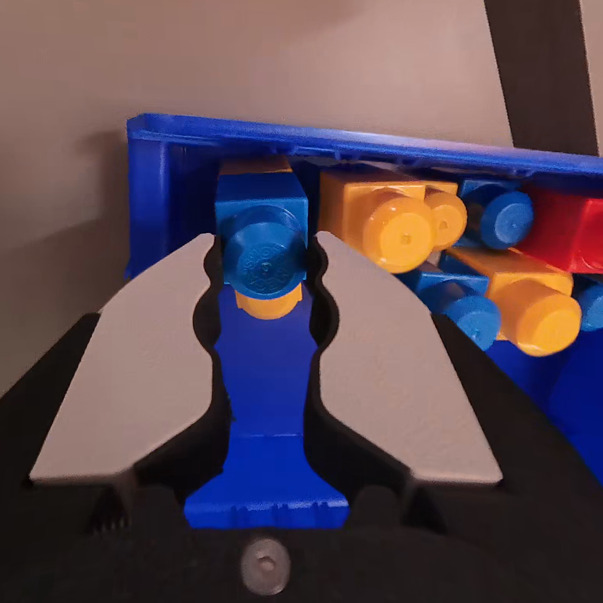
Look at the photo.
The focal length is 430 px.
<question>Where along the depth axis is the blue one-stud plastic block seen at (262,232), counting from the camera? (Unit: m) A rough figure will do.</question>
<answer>Close to 0.13 meters.</answer>
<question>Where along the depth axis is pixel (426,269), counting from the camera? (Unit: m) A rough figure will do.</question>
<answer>Close to 0.18 meters.</answer>
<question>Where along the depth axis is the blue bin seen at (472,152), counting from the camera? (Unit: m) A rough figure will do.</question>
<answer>Close to 0.13 meters.</answer>
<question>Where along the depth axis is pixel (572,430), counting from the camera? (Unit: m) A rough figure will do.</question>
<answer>Close to 0.32 meters.</answer>
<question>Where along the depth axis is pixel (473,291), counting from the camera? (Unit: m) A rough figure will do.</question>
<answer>Close to 0.17 meters.</answer>
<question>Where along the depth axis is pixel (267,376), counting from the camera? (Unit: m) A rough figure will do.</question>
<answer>Close to 0.27 meters.</answer>
